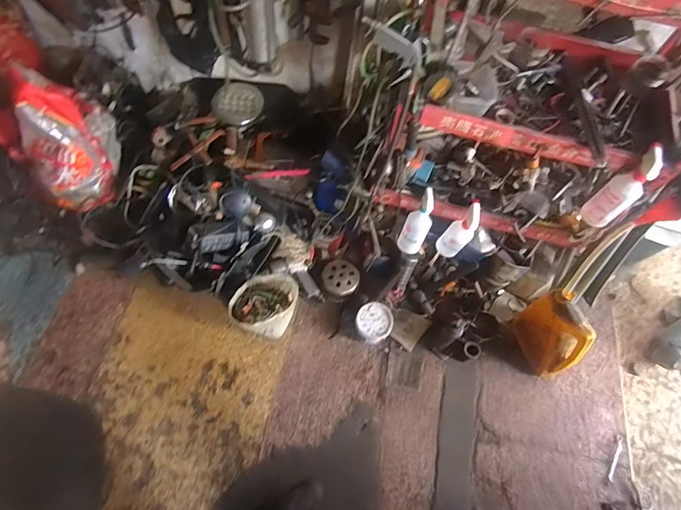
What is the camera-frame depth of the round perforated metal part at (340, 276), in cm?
148.5
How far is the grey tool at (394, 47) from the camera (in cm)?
81.1
